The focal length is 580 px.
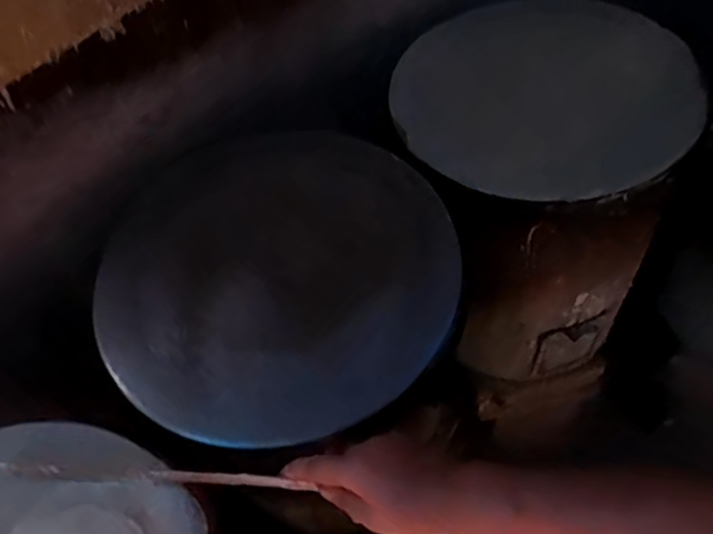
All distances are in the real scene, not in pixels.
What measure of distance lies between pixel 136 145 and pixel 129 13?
0.17 metres

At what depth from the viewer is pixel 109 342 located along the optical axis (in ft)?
1.88

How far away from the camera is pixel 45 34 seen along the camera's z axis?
1163 millimetres

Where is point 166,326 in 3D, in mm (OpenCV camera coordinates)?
(-188, 59, 579)

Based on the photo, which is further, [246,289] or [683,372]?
[683,372]

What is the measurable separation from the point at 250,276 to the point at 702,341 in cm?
88.1

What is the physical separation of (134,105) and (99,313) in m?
0.30

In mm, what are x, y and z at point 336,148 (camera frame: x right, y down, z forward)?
(-23, -135, 666)

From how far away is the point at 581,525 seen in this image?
388 millimetres

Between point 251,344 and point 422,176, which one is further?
point 422,176

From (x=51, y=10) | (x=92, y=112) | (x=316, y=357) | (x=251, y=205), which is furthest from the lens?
(x=51, y=10)

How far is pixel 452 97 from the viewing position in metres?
1.02

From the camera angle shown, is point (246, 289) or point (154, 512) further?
point (246, 289)

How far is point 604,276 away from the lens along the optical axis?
803 mm

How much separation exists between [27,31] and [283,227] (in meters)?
0.90

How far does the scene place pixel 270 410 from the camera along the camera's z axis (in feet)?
1.74

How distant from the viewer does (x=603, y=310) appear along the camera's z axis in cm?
89.5

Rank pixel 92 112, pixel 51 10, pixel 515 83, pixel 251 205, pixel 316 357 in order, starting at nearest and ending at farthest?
pixel 316 357 → pixel 251 205 → pixel 92 112 → pixel 515 83 → pixel 51 10

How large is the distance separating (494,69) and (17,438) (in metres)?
0.82

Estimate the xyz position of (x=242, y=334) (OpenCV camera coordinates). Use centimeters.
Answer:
(-11.1, 6.6, 57.1)

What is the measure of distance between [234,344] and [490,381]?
639 millimetres

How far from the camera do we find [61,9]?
3.658 feet

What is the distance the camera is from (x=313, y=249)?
24.07 inches
